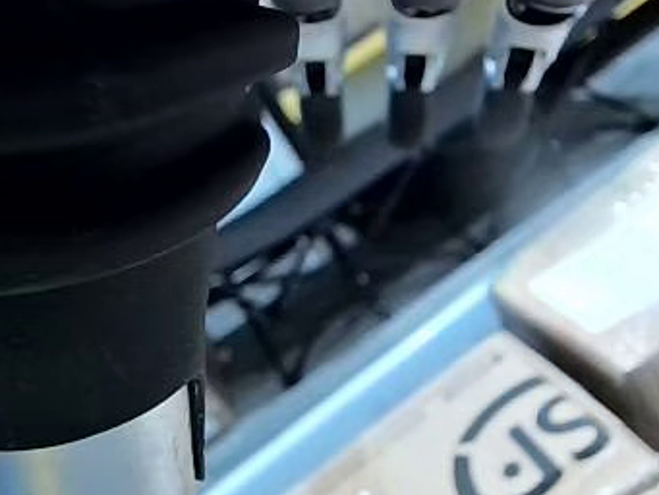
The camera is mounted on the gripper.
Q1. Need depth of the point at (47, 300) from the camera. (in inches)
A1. 2.4 inches

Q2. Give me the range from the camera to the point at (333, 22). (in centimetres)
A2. 13.2 centimetres

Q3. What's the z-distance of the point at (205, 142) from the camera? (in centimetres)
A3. 6.5 centimetres

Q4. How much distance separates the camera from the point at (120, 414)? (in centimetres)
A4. 7.5 centimetres

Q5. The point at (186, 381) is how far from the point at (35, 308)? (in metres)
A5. 0.025 metres

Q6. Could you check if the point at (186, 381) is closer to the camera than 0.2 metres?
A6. Yes

